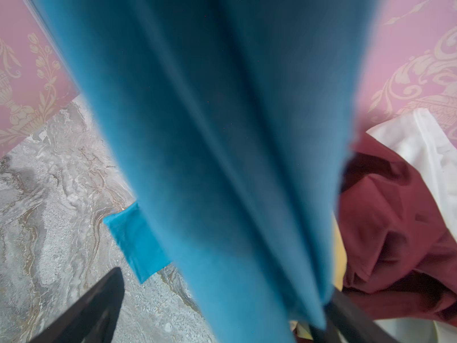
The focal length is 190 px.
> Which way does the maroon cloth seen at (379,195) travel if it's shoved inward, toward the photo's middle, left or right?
left
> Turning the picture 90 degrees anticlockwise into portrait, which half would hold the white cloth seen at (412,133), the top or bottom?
top
